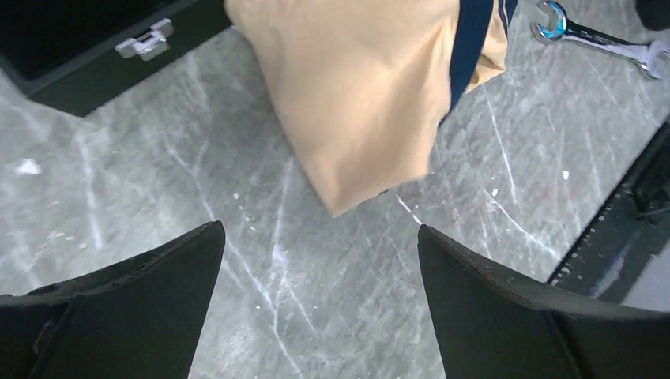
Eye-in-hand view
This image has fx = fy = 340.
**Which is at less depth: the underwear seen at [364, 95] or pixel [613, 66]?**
The closer one is the underwear seen at [364, 95].

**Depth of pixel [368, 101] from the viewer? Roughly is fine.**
Close to 0.20 metres.

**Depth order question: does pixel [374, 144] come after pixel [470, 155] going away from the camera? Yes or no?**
No.

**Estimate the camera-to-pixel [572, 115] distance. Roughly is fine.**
It's roughly 0.39 metres from the lens.

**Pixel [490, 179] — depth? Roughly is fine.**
0.36 metres from the camera.

